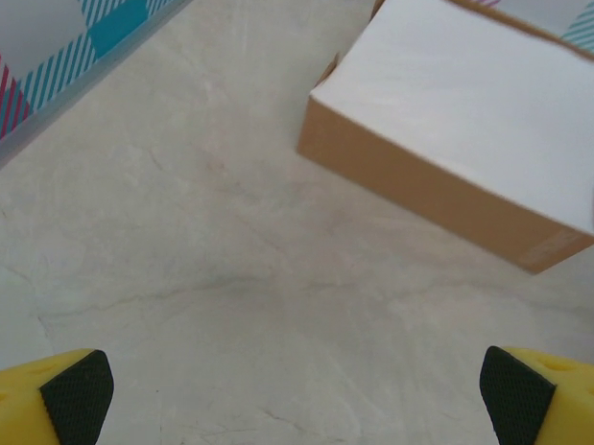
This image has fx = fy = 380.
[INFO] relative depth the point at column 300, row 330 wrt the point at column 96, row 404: 5.7in
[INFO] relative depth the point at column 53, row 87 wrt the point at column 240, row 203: 3.0in
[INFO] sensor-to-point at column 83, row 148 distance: 10.7in
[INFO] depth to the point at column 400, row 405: 8.6in
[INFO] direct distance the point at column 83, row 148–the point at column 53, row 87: 4.8in
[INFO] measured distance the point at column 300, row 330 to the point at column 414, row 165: 5.1in
